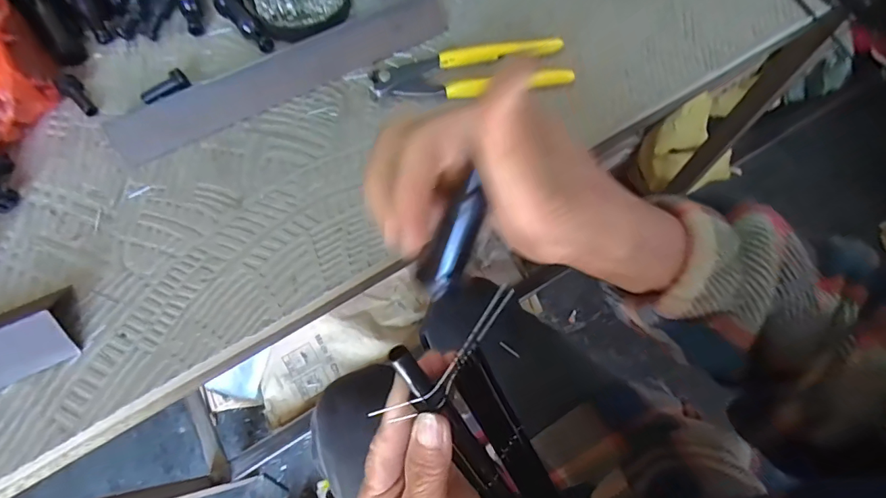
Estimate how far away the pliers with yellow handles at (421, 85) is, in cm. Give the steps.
Edge pixels: (374, 98), (572, 70)
Real span ≈ 16.6 cm
Apparent span = √((572 - 374)² + (98 - 70)²) = 200 px
Focal length ≈ 450 px
Distance = focal length × real span / apparent span = 450 × 16.6 / 200 = 37.4 cm
